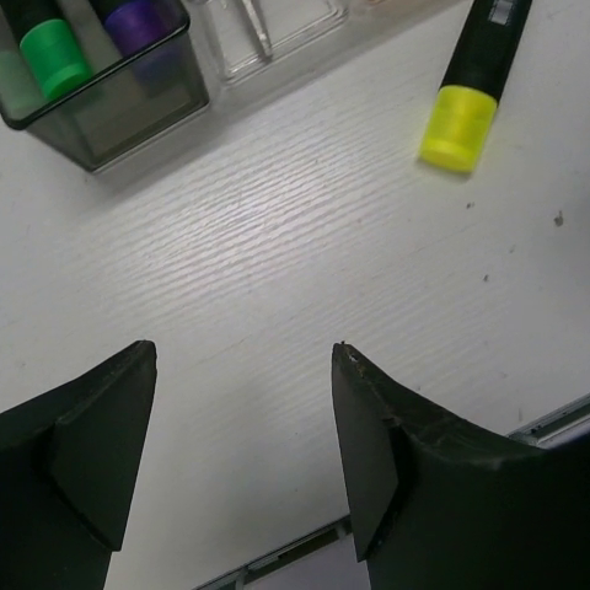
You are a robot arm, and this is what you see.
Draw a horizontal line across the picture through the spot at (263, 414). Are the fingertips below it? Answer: no
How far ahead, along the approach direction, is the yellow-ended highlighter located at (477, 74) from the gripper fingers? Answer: about 13.3 cm
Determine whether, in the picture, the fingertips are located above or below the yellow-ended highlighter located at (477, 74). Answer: below
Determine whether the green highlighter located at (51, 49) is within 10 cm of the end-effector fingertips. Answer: no
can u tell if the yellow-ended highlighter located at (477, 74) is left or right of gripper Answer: right
